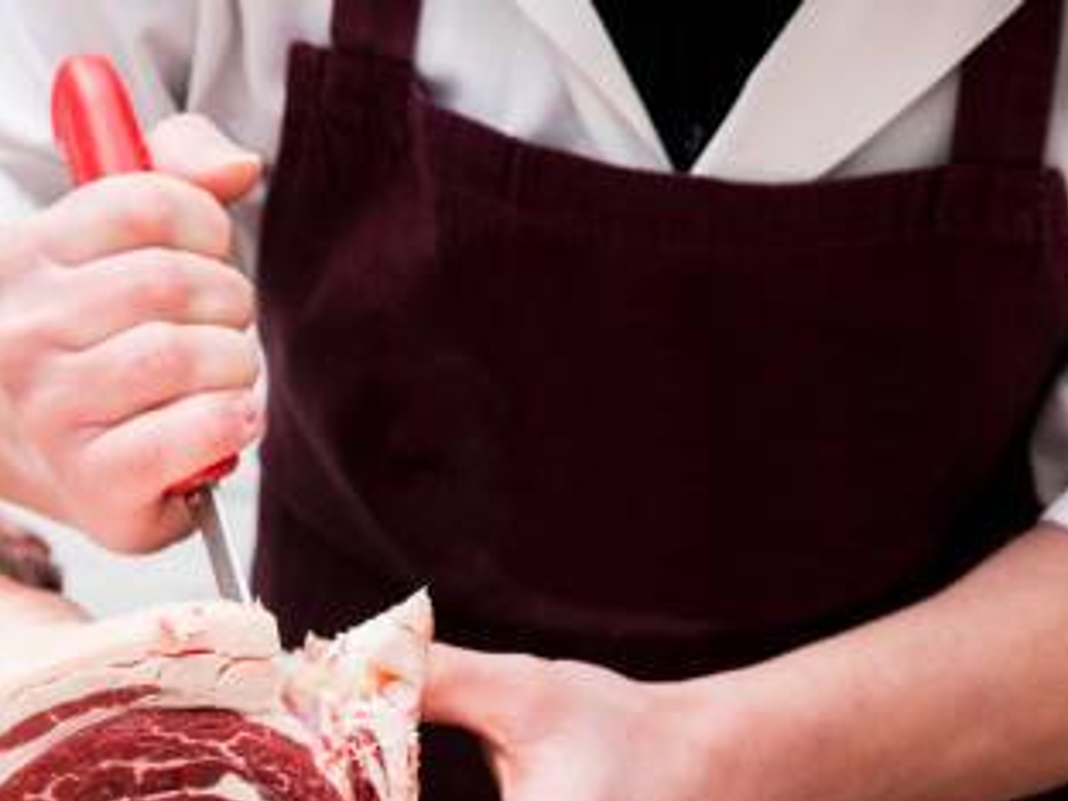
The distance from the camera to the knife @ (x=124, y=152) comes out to 1.30 m.
